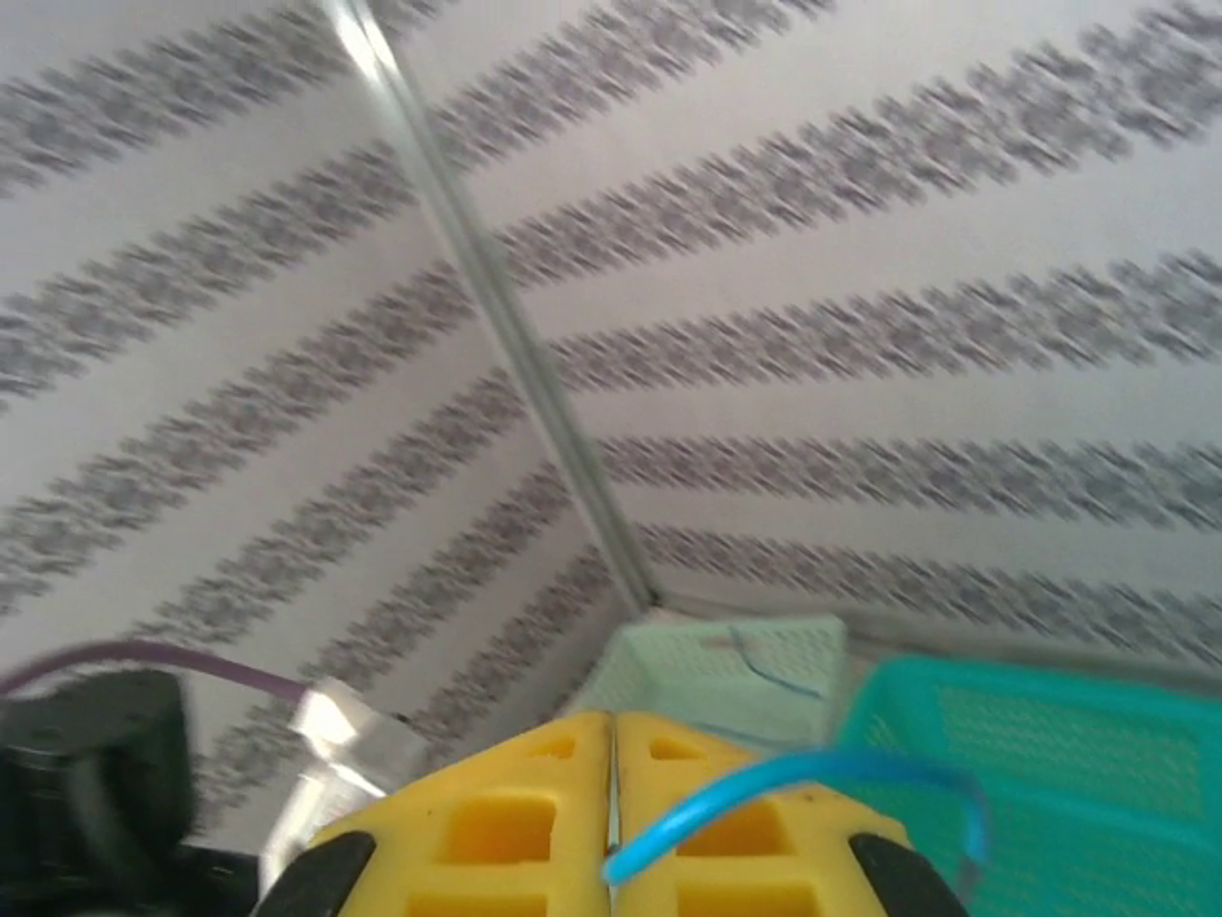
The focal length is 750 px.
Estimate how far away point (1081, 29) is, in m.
0.406
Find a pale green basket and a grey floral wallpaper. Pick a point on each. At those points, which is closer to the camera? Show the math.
Pale green basket: pixel (684, 673), depth ≈ 83.2 cm
Grey floral wallpaper: pixel (867, 268), depth ≈ 56.9 cm
Compare the depths: 56.9 < 83.2
Closer: grey floral wallpaper
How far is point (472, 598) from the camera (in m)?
0.879
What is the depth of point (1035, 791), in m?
0.572
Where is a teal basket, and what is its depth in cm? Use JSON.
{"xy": [1100, 772], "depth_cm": 53.7}
